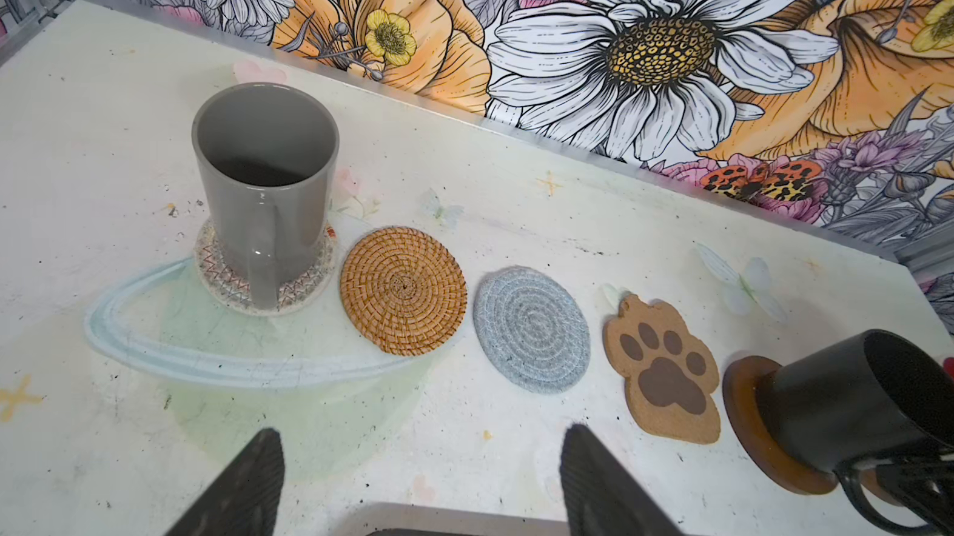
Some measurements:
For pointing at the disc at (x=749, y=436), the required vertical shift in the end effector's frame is down.
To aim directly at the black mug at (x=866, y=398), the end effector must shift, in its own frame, down.
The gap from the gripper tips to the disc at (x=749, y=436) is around 41.0 cm.
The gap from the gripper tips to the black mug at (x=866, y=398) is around 38.0 cm.
